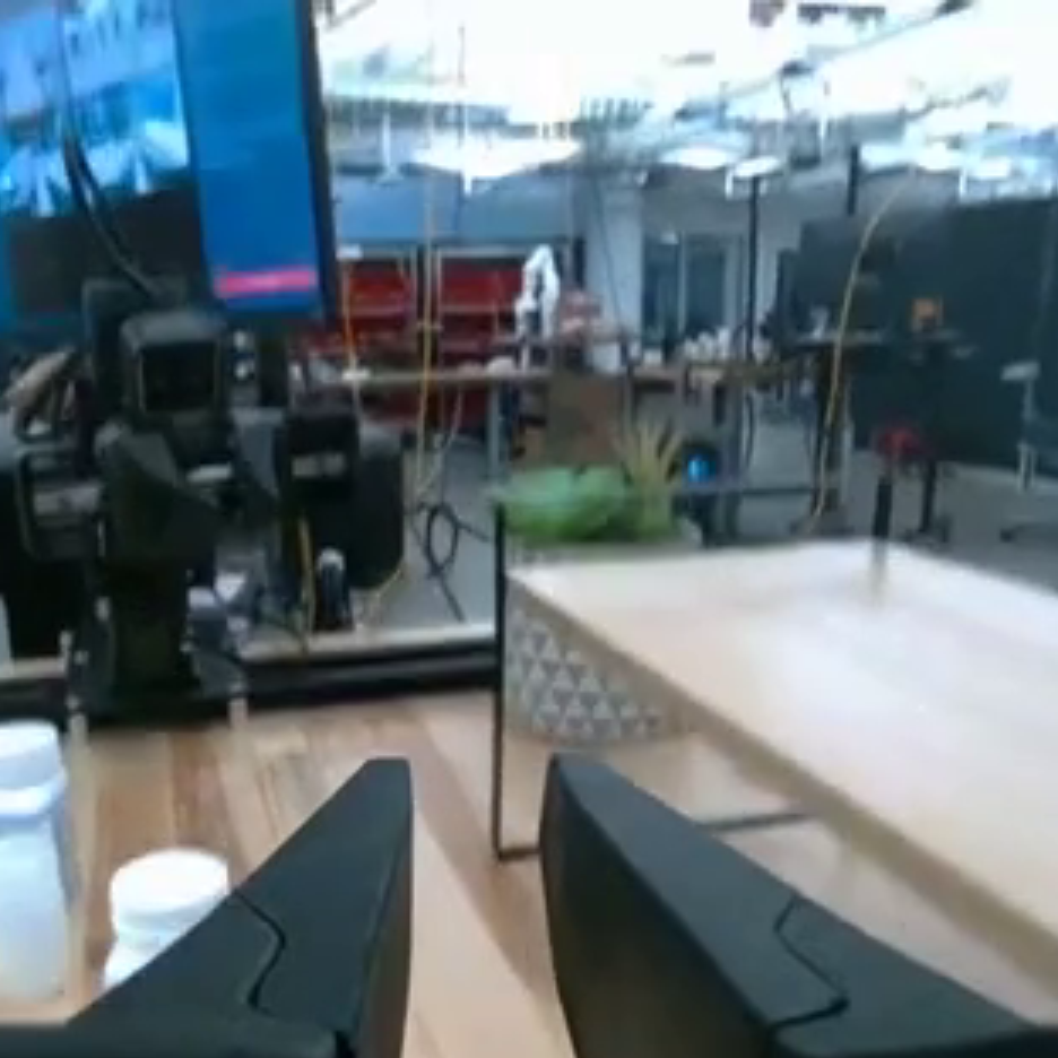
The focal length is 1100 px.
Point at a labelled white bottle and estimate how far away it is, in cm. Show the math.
Pixel: (11, 863)
Edges: (13, 835), (33, 1000)
Apparent size = √((33 - 13)² + (1000 - 835)²) = 166 px
Actual size ≈ 6.9 cm
Depth = focal length · actual size / apparent size = 1100 · 6.9 / 166 = 45.7 cm
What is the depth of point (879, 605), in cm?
43.8
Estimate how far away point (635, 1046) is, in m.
0.085
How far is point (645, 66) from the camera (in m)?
4.498
